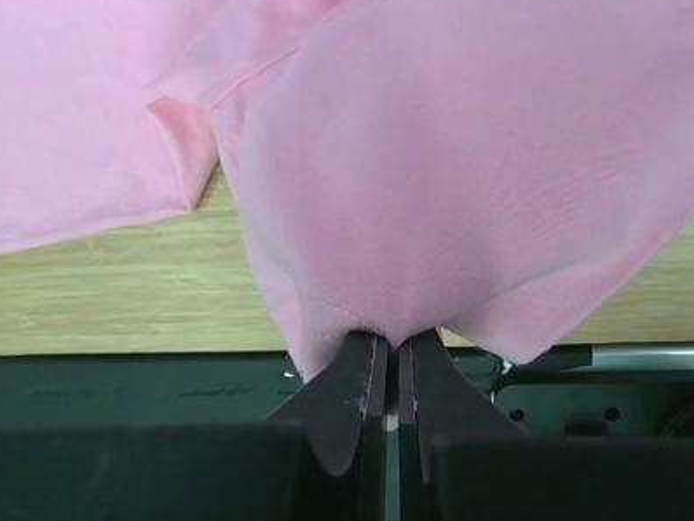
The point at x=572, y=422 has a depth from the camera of 287 millimetres.
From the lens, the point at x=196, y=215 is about 309 millimetres away.
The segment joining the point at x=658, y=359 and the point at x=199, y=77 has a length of 224 millimetres.
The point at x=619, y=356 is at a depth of 281 millimetres.
